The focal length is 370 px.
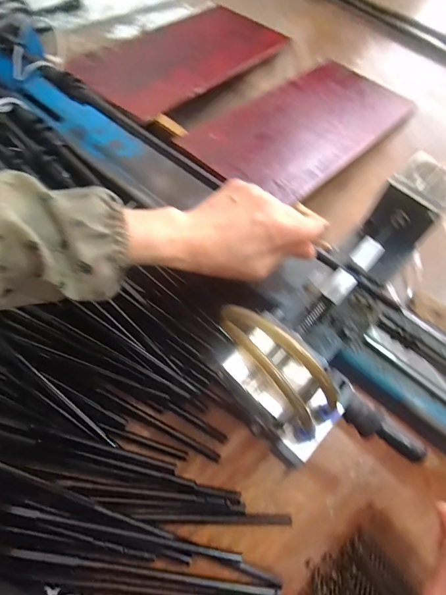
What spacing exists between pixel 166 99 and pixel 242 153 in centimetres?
14.7

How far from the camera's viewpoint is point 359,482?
36.8 centimetres

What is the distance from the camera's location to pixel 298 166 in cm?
45.5

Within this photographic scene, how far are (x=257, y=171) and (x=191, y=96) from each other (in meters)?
0.175

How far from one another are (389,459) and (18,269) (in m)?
0.377

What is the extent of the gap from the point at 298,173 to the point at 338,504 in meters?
0.363

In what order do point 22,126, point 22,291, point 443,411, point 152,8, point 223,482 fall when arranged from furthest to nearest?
point 152,8 > point 22,126 > point 223,482 > point 443,411 > point 22,291

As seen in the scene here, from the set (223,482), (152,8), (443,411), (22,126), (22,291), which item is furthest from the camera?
(152,8)

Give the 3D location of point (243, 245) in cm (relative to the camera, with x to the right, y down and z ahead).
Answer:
(1.6, -4.1, 29.3)

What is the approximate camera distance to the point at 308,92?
22.11 inches

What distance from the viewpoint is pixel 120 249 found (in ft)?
0.880

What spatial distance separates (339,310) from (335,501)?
18.7cm

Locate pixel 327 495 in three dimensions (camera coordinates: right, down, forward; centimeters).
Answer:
(10.3, 19.3, 36.2)

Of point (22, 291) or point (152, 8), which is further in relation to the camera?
point (152, 8)

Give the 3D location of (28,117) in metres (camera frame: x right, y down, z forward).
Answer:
(-0.229, -0.212, 0.437)

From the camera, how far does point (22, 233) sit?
0.233 meters

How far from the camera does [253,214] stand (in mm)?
292

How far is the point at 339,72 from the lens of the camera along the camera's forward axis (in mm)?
607

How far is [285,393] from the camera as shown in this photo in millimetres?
247

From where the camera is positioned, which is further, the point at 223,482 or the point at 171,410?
the point at 171,410

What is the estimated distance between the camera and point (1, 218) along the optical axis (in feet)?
0.734

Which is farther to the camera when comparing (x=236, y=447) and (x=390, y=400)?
(x=236, y=447)

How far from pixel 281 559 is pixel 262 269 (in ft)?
0.879
